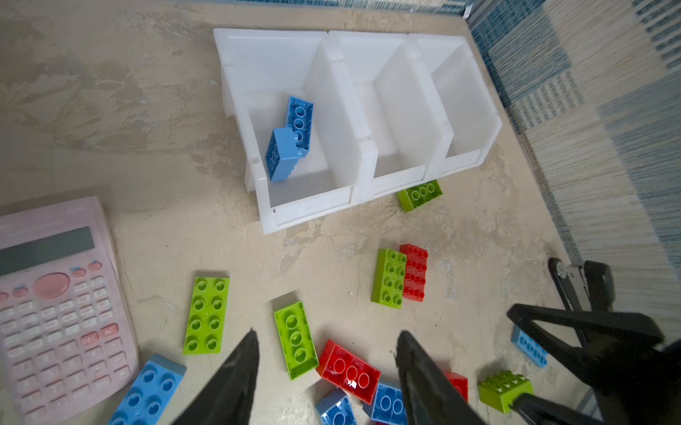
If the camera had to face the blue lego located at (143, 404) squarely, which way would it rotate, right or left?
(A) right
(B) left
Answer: (B)
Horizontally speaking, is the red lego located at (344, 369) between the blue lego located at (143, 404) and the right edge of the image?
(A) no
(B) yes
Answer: (B)
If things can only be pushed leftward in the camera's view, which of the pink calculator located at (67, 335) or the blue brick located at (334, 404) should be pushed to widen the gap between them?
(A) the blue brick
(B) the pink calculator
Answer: (B)
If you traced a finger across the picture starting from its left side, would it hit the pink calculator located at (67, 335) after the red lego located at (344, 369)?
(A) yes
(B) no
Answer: (B)
